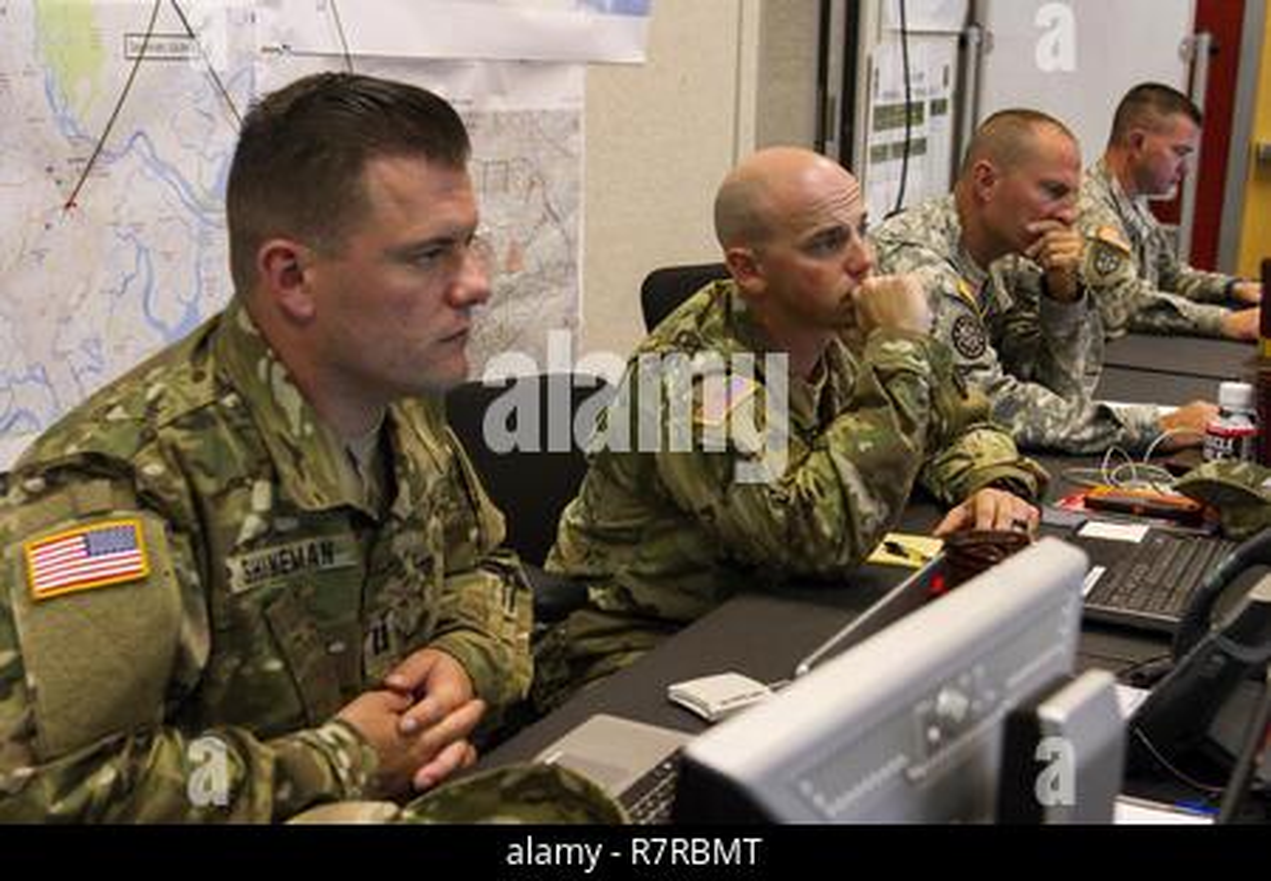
6 meters: is the keyboard near <1150, 580> farther than that from the camera? Write 1 for yes and 0 for no. 0
6 meters: is the plastic water bottle near <1232, 424> farther than that from the camera? Write 1 for yes and 0 for no. 0
7 meters: is the surface at <828, 286> farther than that from the camera? Write 1 for yes and 0 for no. 0
0.74 meters: is the computer monitor farther than that from the camera? Write 1 for yes and 0 for no. 1
5.1 meters: is the surface at <444, 343> farther than that from the camera? Write 1 for yes and 0 for no. 0
1 meter: is the surface at <456, 210> farther than that from the camera? Write 1 for yes and 0 for no. 1
Checking: how far is the surface at <738, 218> from my camera right now? Use m. 3.48 meters
Estimate how far the surface at <456, 210> lies from the keyboard near <1150, 580> in the physical scene. Use m. 1.17 meters
